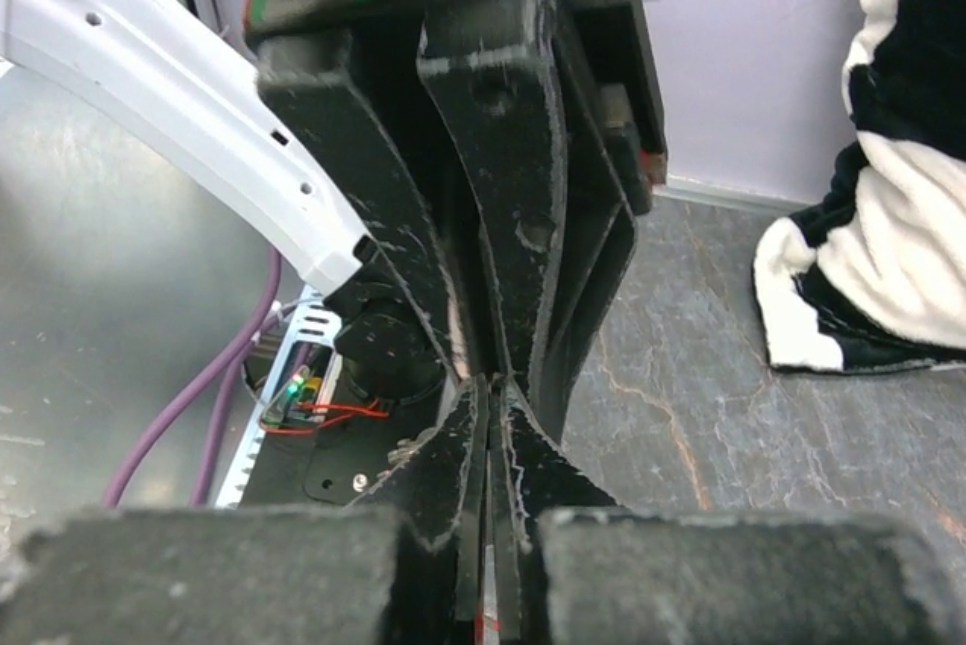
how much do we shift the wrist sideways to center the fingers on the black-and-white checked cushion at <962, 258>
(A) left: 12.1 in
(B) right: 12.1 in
B
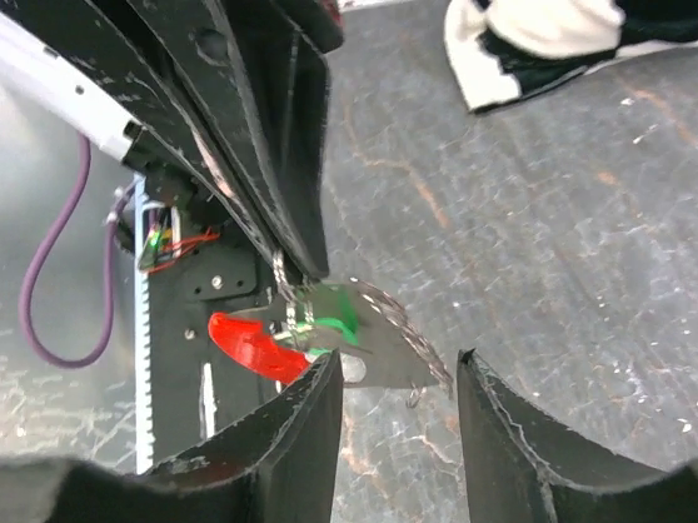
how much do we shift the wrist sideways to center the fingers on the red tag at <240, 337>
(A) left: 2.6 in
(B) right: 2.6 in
A
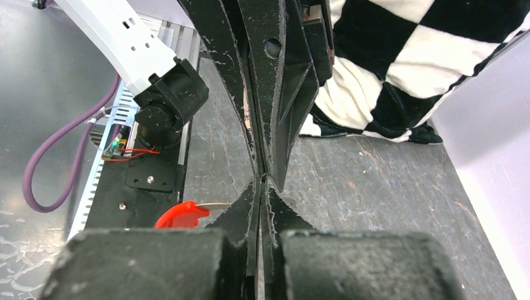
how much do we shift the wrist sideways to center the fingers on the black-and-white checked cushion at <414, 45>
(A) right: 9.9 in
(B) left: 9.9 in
A
